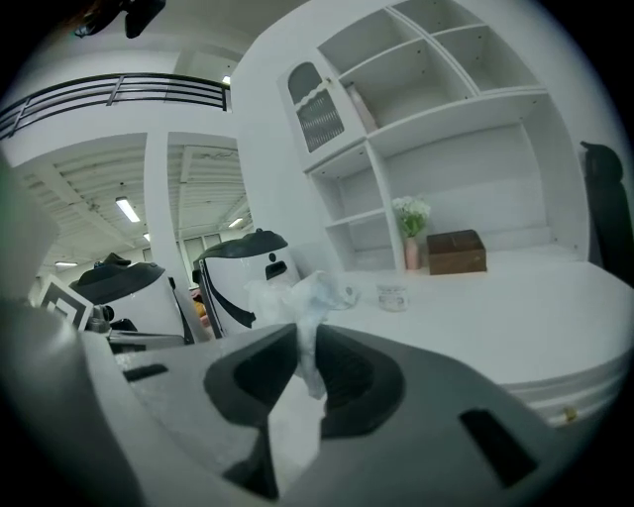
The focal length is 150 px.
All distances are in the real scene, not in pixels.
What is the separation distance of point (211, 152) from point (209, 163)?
0.283 metres

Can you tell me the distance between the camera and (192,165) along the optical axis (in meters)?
1.698

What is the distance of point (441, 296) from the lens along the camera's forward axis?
0.978 ft

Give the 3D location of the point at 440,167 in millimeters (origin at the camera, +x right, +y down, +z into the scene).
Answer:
(532, -355, 458)

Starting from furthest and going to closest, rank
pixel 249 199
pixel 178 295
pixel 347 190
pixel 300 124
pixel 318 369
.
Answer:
1. pixel 249 199
2. pixel 178 295
3. pixel 347 190
4. pixel 300 124
5. pixel 318 369

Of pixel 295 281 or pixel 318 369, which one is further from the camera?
pixel 295 281

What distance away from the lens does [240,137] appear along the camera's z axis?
131.9 centimetres

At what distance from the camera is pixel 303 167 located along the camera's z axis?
598 millimetres

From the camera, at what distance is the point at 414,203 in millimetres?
434

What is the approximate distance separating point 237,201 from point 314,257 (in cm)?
356.1

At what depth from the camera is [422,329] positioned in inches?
9.04

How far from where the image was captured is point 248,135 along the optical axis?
121.3 cm

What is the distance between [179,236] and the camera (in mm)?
3494

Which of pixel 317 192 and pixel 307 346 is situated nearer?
pixel 307 346

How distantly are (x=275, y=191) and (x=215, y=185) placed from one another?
2.276 metres

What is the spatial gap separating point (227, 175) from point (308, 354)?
313.0cm

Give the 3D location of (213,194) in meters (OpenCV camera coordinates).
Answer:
(-2.144, -1.279, 2.798)

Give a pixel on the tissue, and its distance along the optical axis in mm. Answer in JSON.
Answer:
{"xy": [295, 296], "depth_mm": 115}
